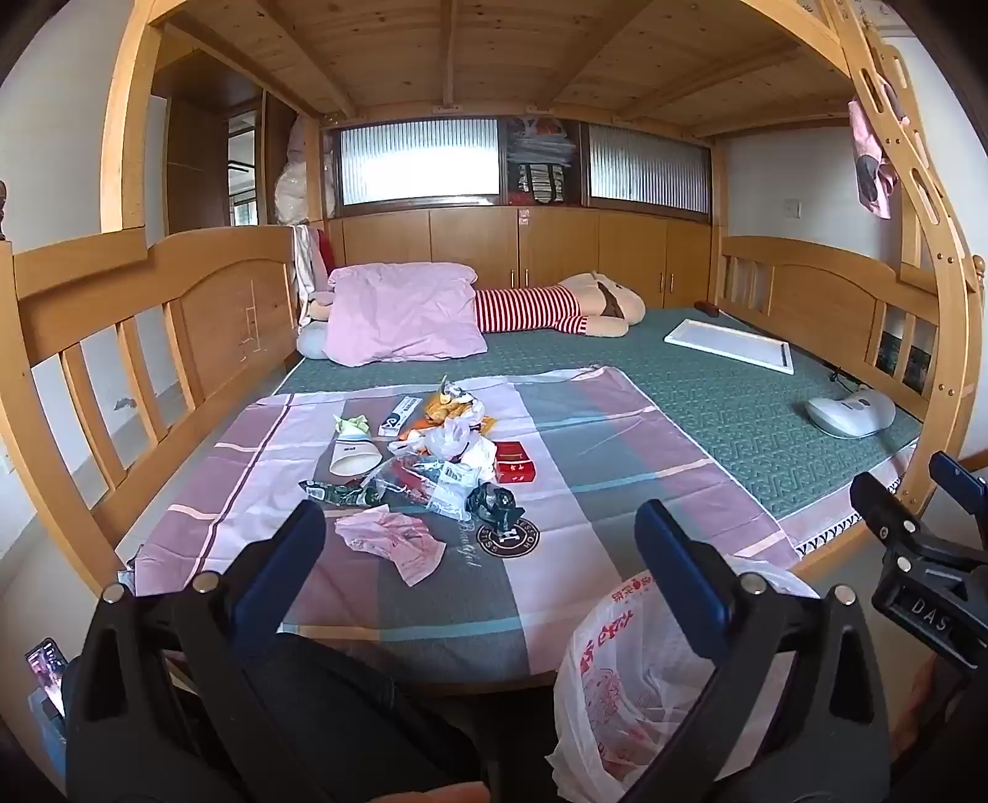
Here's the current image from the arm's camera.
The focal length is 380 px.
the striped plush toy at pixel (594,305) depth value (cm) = 130.3
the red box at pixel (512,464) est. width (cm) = 5.9
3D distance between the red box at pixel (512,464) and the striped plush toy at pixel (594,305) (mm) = 919
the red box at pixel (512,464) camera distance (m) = 0.583
